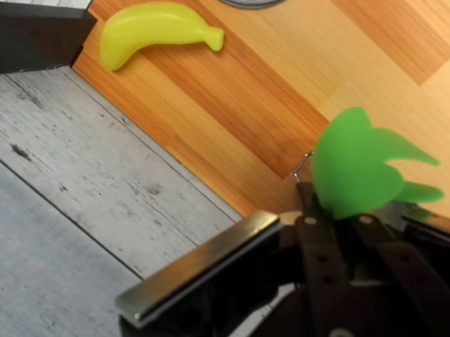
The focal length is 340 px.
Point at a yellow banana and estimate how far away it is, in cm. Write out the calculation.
Pixel: (156, 22)
Endpoints: (99, 42), (205, 22)
Apparent span = √((205 − 99)² + (42 − 22)²) = 108 px
True span ≈ 7.8 cm
Distance = focal length × true span / apparent span = 340 × 7.8 / 108 = 24.6 cm
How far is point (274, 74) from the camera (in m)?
0.262
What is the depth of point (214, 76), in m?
0.270
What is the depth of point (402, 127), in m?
0.258
